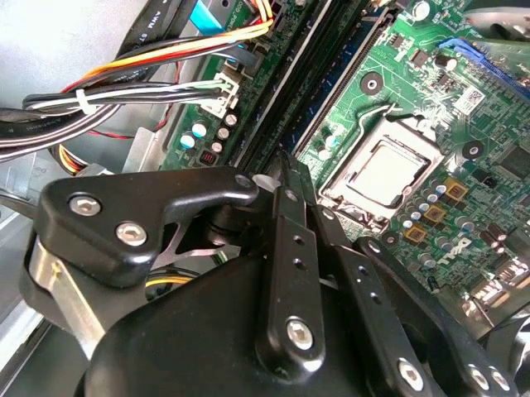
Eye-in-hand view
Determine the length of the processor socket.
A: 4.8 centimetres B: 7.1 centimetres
B

